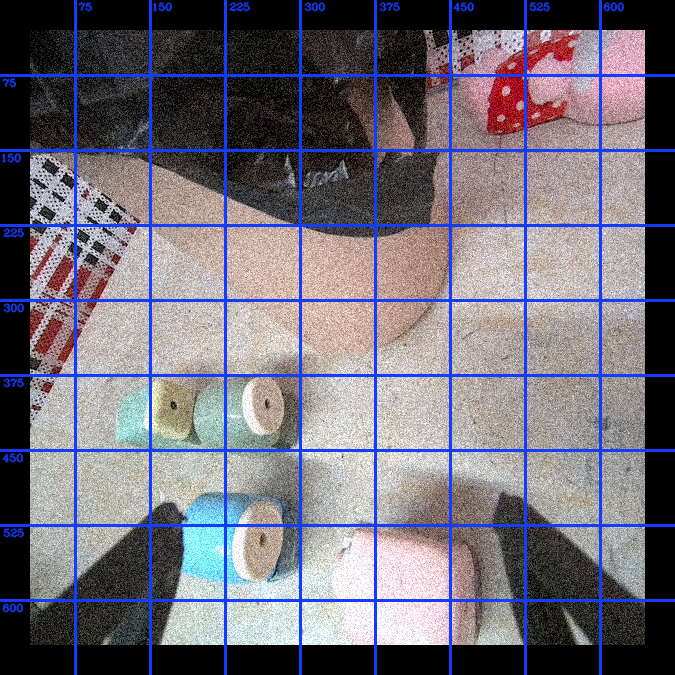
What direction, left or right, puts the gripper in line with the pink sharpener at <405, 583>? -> right
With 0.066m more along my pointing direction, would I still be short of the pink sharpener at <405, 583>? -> nope
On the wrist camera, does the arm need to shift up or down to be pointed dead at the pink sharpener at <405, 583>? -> down
